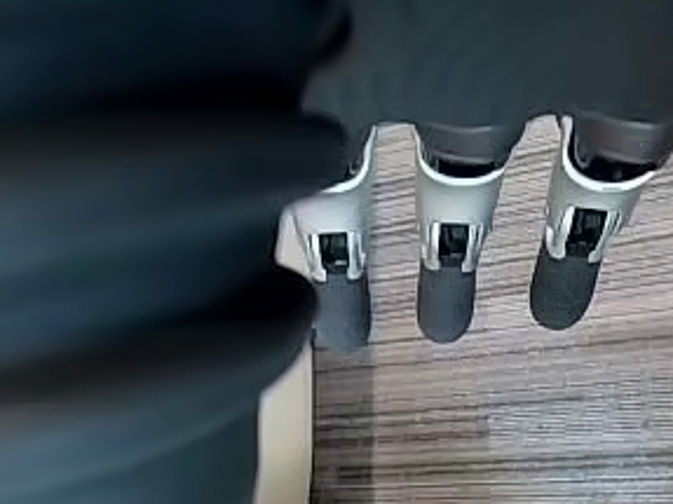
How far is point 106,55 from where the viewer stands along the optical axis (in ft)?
0.170

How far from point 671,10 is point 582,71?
0.41 inches

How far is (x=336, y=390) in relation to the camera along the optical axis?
2.239 ft

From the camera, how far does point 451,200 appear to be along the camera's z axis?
0.153 metres

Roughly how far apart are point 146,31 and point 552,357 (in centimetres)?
59.1

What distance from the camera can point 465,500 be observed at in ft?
1.946

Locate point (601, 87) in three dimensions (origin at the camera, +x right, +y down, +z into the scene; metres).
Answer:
(0.031, -0.019, 0.085)

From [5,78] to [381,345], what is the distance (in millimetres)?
637

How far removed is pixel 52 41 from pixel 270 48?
0.054 feet

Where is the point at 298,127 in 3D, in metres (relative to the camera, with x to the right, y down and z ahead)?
(-0.003, -0.010, 0.063)

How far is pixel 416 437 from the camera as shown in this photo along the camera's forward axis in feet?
2.072

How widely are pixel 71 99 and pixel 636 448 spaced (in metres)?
0.585

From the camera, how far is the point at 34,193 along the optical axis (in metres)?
0.050

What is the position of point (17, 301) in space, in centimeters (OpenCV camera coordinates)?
(-2.2, 0.4, 5.3)

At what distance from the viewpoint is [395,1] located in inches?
2.75

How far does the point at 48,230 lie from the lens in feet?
0.168

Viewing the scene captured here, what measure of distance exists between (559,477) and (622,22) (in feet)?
1.820

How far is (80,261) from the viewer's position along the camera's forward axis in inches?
2.09
